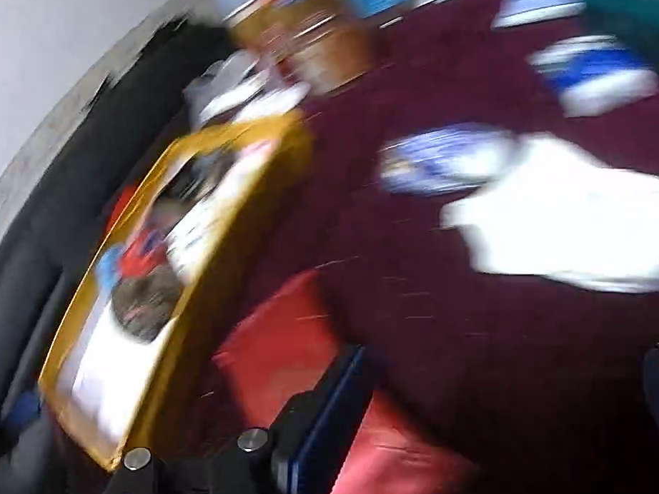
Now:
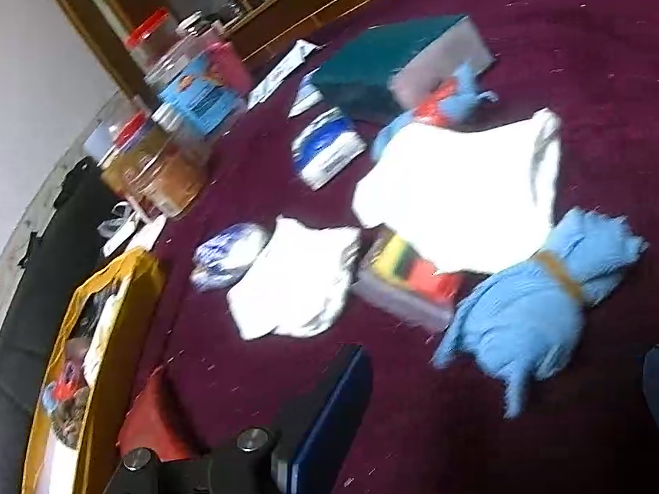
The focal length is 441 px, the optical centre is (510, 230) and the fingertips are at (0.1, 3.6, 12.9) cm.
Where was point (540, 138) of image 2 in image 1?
out of view
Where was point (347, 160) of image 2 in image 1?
[632, 98]
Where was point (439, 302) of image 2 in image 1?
out of view
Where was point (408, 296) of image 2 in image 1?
out of view
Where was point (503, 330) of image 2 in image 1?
out of view
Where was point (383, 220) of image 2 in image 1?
out of view
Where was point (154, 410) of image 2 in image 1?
[304, 325]
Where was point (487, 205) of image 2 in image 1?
out of view
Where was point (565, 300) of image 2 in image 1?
out of view
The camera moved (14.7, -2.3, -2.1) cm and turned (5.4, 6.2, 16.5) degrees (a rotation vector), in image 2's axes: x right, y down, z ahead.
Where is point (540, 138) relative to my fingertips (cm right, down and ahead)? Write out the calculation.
Match in image 1: out of view, so can't triangulate
Depth ~ 19.3 cm
Right of the camera = (x - centre x) * depth / focal length = (540 - 510) * 19.3 / 441 = 1.3 cm
Down from the camera = (y - centre y) * depth / focal length = (138 - 230) * 19.3 / 441 = -4.0 cm
Offset = (right, down, depth) - fingertips = (1.3, -4.0, 19.3) - (0.1, 3.6, 12.9) = (1.2, -7.6, 6.4) cm
Would closing now pinch that exact spot? no
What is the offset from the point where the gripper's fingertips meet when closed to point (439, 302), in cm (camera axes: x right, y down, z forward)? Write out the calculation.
Match in image 1: out of view, so can't triangulate
Depth ~ 19.2 cm
Right of the camera = (x - centre x) * depth / focal length = (439 - 510) * 19.2 / 441 = -3.1 cm
Down from the camera = (y - centre y) * depth / focal length = (302 - 230) * 19.2 / 441 = 3.1 cm
Offset = (right, down, depth) - fingertips = (-3.1, 3.1, 19.2) - (0.1, 3.6, 12.9) = (-3.2, -0.5, 6.3) cm
Would closing now pinch that exact spot? no
